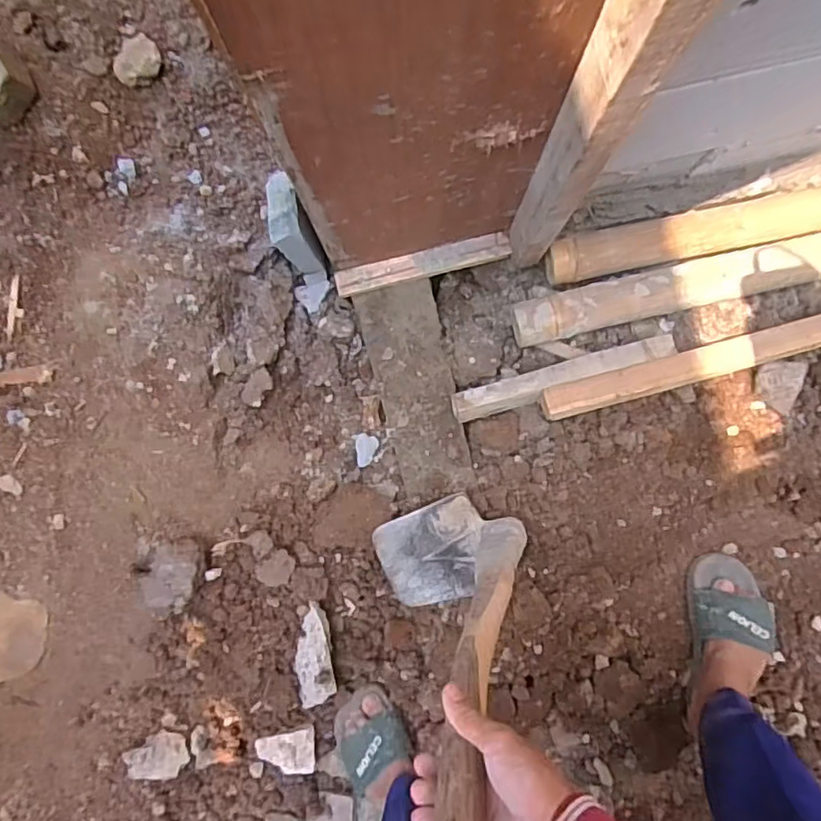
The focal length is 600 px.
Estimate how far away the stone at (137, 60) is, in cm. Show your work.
Endpoints: (138, 33), (138, 86)
Actual size ≈ 7.1 cm
Size in the image = 86 - 33 = 53 px
Depth = focal length * actual size / size in the image = 600 * 7.1 / 53 = 80.4 cm
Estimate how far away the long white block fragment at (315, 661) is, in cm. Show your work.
Endpoints: (310, 603), (322, 704)
Actual size ≈ 15.7 cm
Size in the image = sqrt((322 - 310)^2 + (704 - 603)^2) = 102 px
Depth = focal length * actual size / size in the image = 600 * 15.7 / 102 = 92.4 cm
